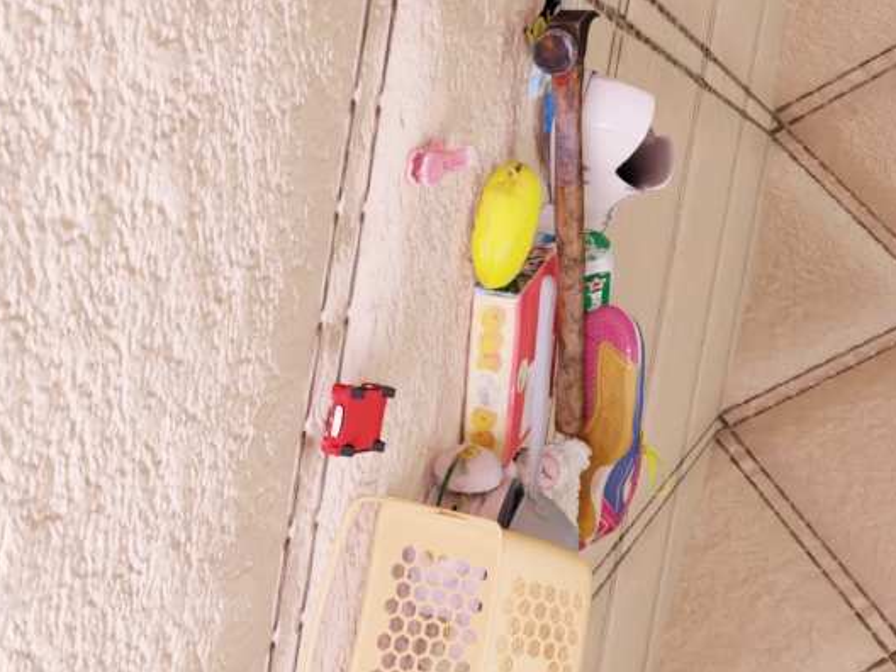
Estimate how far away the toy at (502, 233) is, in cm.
110.8
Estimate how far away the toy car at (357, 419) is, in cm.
86.9
